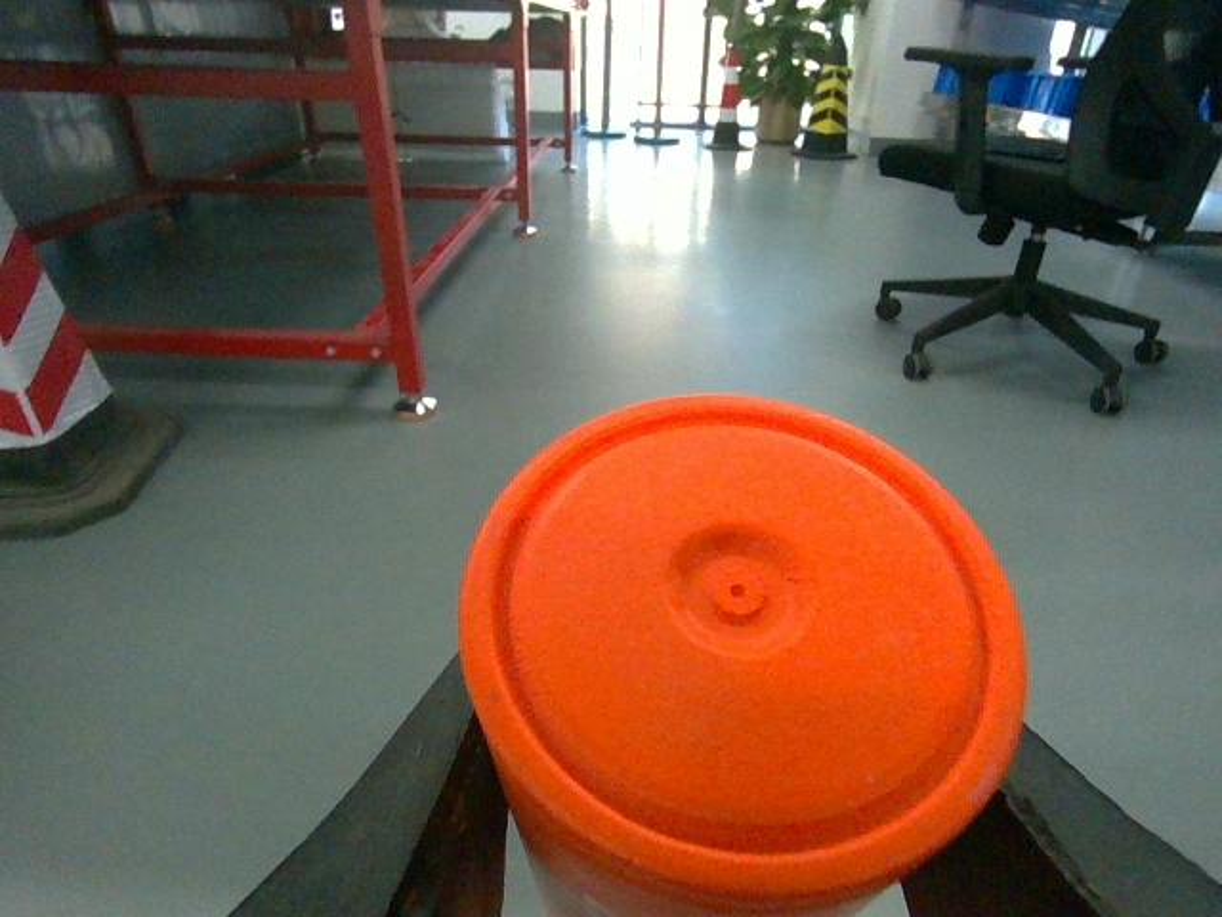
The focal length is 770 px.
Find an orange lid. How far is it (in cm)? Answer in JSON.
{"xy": [739, 640], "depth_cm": 6.4}
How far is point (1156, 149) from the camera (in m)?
1.40
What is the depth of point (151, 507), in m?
1.15
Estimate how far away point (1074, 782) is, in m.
0.07
